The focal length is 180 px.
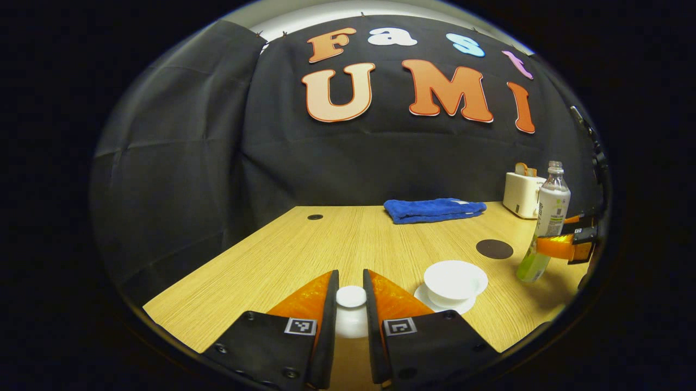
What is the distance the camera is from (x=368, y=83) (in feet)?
1.878

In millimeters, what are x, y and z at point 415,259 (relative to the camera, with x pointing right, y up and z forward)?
(141, -150, 330)

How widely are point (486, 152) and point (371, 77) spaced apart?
0.604 metres

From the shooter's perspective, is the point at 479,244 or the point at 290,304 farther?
the point at 479,244

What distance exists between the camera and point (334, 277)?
0.426ft

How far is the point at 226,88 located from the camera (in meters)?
0.473

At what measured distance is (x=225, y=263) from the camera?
11.27 inches

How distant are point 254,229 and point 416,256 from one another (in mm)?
736

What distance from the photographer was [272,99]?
0.644m

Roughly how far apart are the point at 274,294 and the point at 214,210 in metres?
0.489

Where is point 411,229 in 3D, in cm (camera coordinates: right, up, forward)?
(18.8, -10.7, 49.1)

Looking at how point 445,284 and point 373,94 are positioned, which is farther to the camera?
point 373,94

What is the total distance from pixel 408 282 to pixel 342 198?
1.753 ft

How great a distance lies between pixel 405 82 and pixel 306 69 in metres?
0.464

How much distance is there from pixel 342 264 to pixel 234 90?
91.3 centimetres

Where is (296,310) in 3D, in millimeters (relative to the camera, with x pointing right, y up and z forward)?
(-32, -77, 80)

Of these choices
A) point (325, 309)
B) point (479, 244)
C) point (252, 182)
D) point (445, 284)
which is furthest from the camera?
point (252, 182)

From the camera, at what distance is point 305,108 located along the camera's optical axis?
654mm

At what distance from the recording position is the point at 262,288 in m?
0.233

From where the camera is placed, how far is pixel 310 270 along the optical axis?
0.310m

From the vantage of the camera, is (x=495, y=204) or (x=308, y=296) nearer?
(x=308, y=296)

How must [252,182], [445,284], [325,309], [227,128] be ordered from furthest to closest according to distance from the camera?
[252,182]
[227,128]
[445,284]
[325,309]

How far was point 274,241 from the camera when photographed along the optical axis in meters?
0.428
